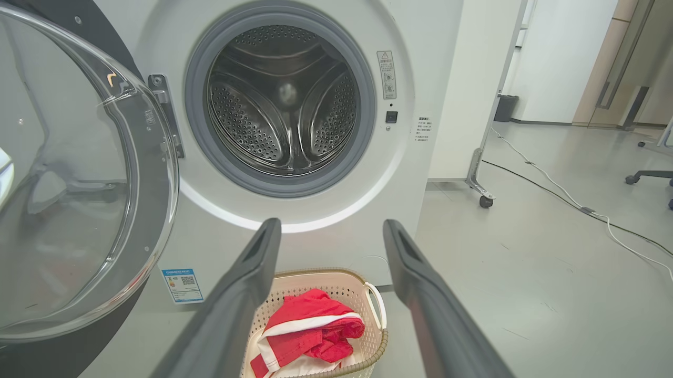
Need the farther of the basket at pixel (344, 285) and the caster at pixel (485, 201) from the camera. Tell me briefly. The caster lies farther out.
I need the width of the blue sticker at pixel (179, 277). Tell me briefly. It measures about 6.5 cm.
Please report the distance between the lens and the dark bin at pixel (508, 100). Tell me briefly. That's 280.8 cm.
